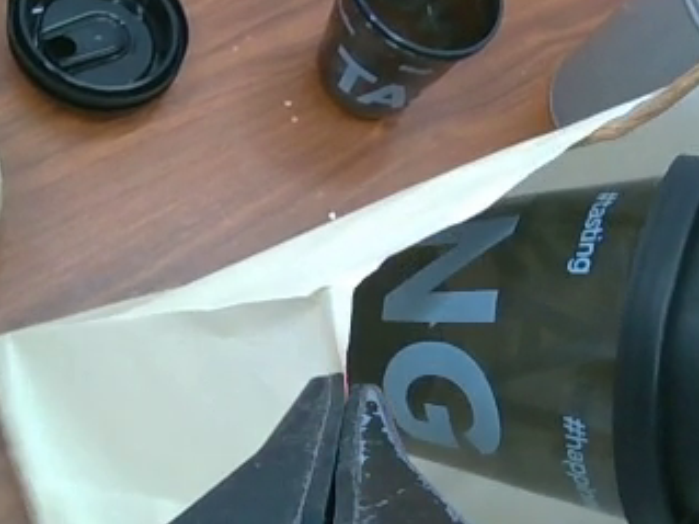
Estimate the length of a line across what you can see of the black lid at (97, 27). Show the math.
Real span ≈ 8.9 cm
Edges: (7, 27), (187, 27)
Span in pixels = 187 − 7 = 180 px
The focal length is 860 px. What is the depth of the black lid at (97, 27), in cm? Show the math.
Depth = focal length × real span / span in pixels = 860 × 8.9 / 180 = 42.5 cm
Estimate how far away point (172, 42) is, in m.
0.451
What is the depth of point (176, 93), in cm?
47.8
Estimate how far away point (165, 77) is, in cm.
44.6
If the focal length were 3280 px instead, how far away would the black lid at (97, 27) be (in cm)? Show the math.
Depth = focal length × real span / span in pixels = 3280 × 8.9 / 180 = 162.2 cm
